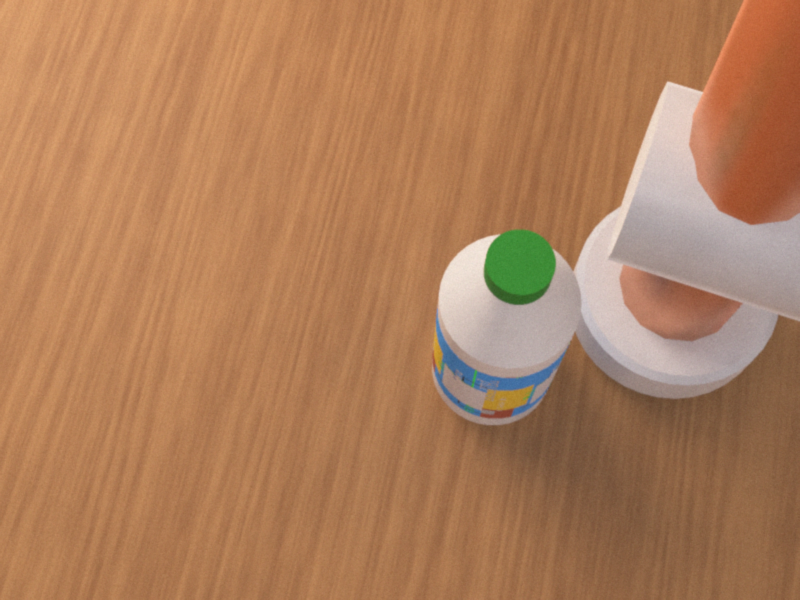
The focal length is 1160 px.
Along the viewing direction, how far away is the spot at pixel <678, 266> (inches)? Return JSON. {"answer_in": 19.8}
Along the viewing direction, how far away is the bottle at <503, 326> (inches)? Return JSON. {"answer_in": 20.1}
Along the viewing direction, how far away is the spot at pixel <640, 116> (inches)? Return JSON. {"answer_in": 27.3}
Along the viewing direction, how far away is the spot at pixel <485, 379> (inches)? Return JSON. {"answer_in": 21.6}
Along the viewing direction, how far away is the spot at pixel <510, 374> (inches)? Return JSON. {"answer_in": 21.1}
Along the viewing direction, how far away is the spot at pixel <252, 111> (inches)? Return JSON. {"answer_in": 27.3}
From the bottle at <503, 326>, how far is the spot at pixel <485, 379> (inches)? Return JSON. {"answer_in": 1.8}
